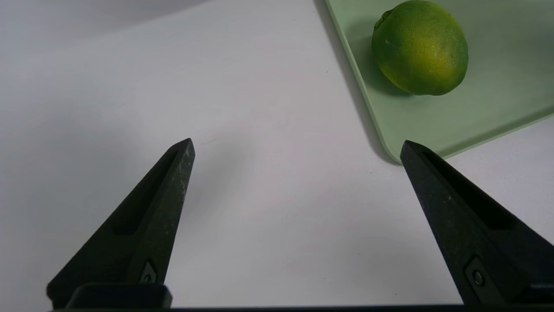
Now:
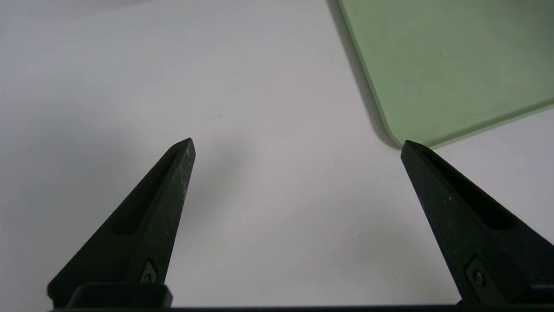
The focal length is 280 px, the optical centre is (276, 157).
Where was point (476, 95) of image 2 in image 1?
[474, 106]
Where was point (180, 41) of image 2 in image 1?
[172, 63]
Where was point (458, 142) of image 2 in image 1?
[456, 155]
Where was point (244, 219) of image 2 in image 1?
[244, 241]
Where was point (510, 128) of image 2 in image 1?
[510, 138]
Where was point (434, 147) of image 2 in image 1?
hidden
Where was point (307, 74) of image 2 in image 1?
[302, 91]
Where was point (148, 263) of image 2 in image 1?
on the gripper
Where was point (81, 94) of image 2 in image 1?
[76, 122]
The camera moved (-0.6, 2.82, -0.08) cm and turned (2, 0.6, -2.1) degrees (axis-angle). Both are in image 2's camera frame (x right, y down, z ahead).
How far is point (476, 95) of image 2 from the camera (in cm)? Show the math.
In image 1: (474, 106)
Lens distortion: small
Without the rotation = (474, 106) rotated by (-2, -0.6, 2.1) degrees = (470, 123)
Shift in y = 123 - 95 = 28 px
Pixels from centre = 123 - 157 = -34 px
Depth = (focal length * move down - pixels from centre * move ahead) / shift = (280 * 2.82 - (-34) * (-0.08)) / 28 = (789.6 - 2.72) / 28 = 786.88 / 28 = 28.1 cm
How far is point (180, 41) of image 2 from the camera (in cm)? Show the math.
In image 1: (172, 63)
Lens distortion: small
Without the rotation = (172, 63) rotated by (-2, -0.6, 2.1) degrees = (173, 70)
Shift in y = 70 - 41 = 29 px
Pixels from centre = 70 - 157 = -87 px
Depth = (focal length * move down - pixels from centre * move ahead) / shift = (280 * 2.82 - (-87) * (-0.08)) / 29 = (789.6 - 6.96) / 29 = 782.64 / 29 = 27.0 cm
